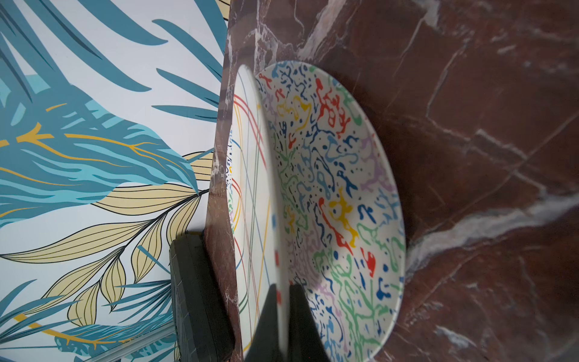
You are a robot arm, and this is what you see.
How far does the camera sit from point (494, 59)?
Answer:
80 mm
Which is at a greater distance from the camera, point (228, 283) or point (485, 241)?
Answer:
point (228, 283)
Checking: how far is point (207, 263) from my camera right now?
Answer:
487 mm
In three-dimensional space, how far apart are point (228, 283) and point (209, 281)?
Answer:
84 mm
